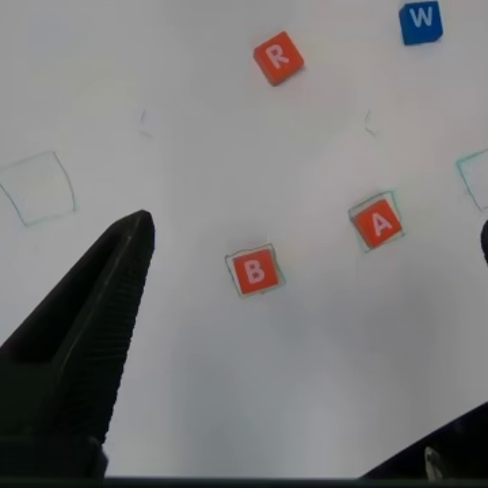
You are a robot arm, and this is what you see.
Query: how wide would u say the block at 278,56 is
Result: 33 millimeters
